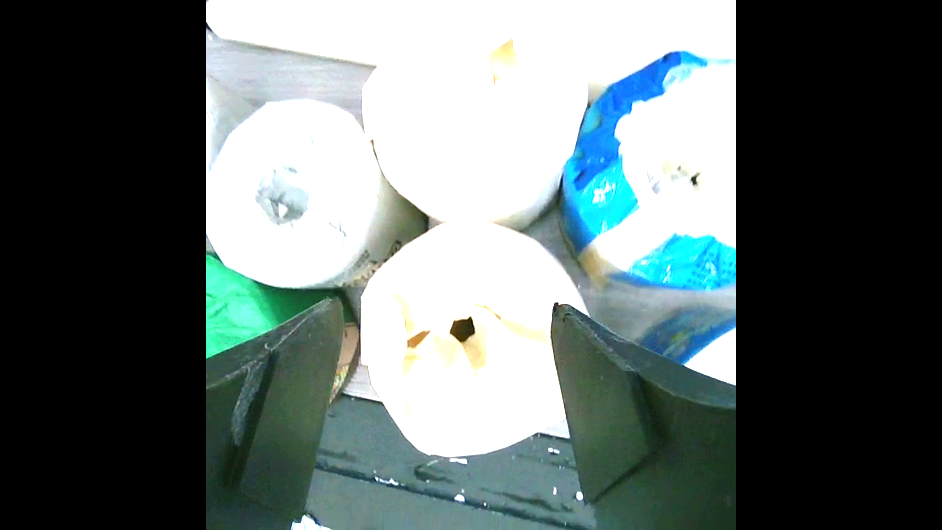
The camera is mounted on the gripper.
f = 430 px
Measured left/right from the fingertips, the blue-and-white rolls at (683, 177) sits 11.3 cm right.
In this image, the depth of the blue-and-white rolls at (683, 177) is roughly 20.6 cm.
